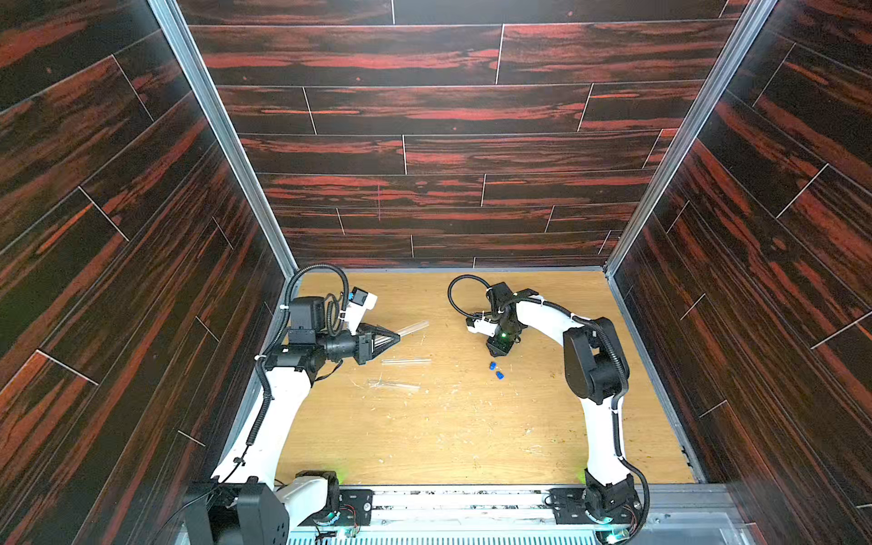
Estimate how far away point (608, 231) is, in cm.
112.5
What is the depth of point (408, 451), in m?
0.829
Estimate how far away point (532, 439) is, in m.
0.856
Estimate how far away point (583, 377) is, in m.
0.574
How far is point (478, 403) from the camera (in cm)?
90.6
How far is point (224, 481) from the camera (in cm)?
39.9
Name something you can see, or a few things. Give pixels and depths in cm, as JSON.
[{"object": "aluminium front rail", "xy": [420, 515], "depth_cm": 75.1}]
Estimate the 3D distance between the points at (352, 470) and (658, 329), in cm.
94.5
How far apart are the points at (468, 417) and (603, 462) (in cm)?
33.9
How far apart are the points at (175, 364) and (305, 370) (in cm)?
38.5
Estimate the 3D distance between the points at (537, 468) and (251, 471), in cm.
64.6
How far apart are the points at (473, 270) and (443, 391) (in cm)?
50.5
